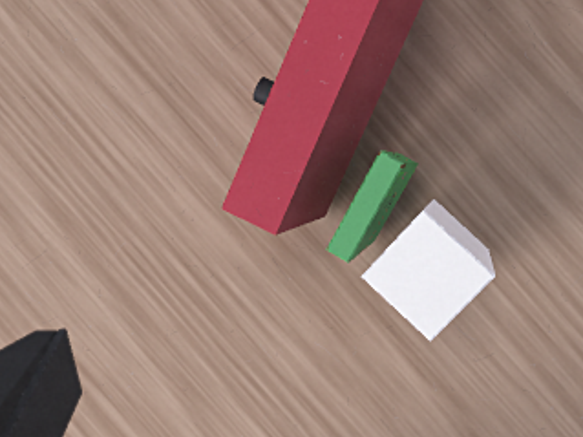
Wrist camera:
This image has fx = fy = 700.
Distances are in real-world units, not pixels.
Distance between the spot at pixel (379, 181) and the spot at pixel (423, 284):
4.6 centimeters
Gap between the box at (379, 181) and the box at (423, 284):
0.8 centimeters
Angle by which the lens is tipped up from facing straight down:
15 deg
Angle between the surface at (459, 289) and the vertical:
90 deg
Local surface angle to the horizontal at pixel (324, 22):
0 deg
